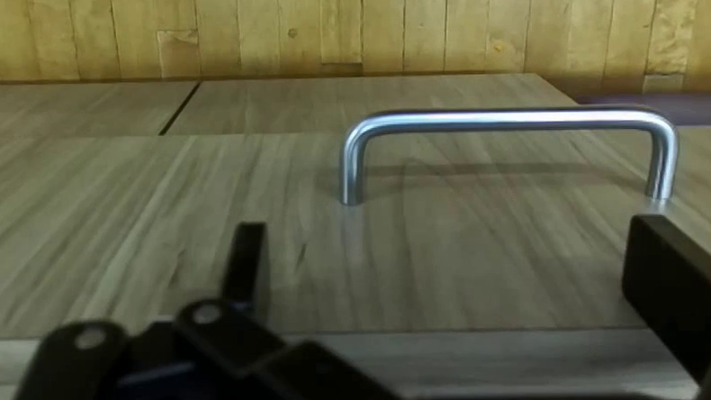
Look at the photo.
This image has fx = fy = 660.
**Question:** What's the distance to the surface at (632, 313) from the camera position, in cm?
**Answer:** 17.2cm

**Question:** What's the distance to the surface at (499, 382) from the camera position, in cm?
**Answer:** 16.9cm

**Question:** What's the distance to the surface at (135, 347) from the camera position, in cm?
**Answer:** 11.4cm

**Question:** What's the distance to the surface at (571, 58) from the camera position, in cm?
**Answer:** 93.7cm

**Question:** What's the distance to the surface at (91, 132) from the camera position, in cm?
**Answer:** 61.5cm

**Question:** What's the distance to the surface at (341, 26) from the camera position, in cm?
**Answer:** 90.1cm

